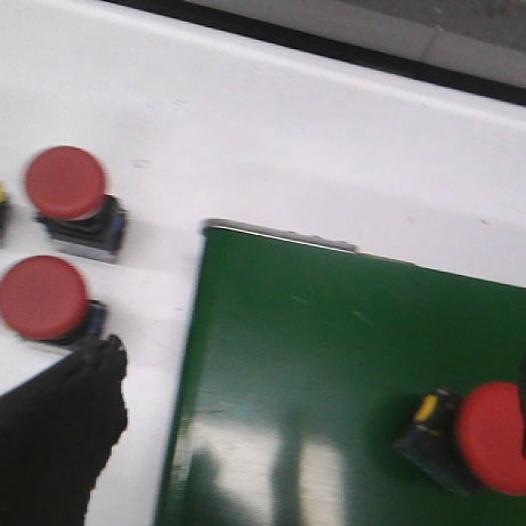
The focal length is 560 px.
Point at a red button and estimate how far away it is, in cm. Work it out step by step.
Location: (43, 291)
Endpoints: (42, 256), (42, 339)
Size in the image = 339 - 256 = 83 px
True size ≈ 3.7 cm
Depth = focal length · true size / size in the image = 560 · 3.7 / 83 = 25.0 cm
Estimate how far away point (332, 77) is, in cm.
41.0
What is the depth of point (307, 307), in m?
0.275
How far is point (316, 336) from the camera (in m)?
0.272
